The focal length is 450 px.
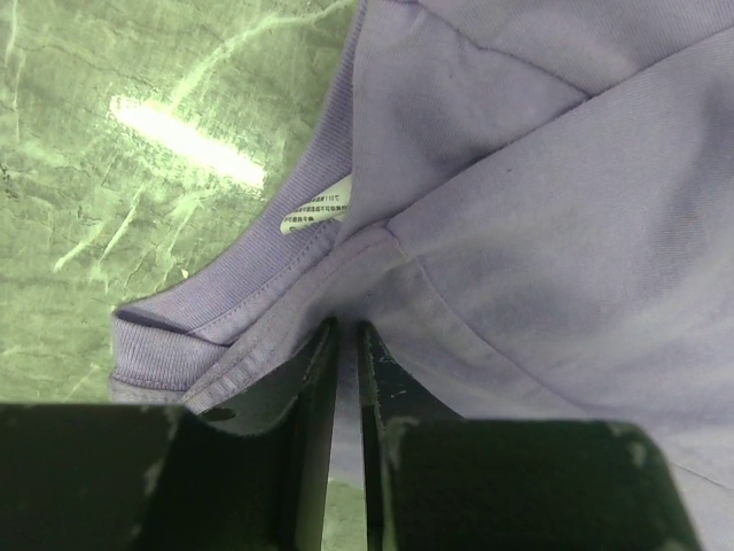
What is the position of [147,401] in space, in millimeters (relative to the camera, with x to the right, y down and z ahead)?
(-76, 42, 154)

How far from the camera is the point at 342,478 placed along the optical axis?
18.4cm

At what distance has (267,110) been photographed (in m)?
0.119

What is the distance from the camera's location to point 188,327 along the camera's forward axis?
14.9cm

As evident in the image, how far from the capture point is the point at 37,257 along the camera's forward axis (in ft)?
0.444

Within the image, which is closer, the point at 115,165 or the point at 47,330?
the point at 115,165

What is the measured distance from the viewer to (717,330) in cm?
15.3

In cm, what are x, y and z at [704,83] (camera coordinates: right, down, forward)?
(8.8, -5.0, 11.5)

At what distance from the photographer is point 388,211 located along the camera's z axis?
0.131 metres

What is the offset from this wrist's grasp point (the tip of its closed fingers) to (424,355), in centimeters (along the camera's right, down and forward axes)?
(2.6, 0.8, 0.4)

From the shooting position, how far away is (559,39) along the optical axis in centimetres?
10.9

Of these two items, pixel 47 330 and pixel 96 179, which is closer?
pixel 96 179

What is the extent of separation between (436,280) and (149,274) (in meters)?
0.090

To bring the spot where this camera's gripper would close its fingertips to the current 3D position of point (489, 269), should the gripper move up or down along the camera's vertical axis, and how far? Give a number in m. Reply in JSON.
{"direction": "up", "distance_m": 0.021}

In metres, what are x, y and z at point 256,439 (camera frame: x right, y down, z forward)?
(-0.012, 0.017, 0.048)

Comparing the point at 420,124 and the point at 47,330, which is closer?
the point at 420,124

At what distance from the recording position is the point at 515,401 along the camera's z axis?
0.536 feet

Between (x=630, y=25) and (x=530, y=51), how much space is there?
0.024 meters

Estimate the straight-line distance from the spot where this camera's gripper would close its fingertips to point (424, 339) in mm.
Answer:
26

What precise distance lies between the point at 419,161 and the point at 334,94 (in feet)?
0.094

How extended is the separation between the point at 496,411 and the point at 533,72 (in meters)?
0.114

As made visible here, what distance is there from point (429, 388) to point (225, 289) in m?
0.079

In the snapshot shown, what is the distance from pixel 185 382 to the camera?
0.155 m

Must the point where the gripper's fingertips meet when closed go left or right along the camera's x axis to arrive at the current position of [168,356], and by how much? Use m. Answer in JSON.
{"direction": "left", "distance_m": 0.060}

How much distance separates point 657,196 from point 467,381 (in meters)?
0.083
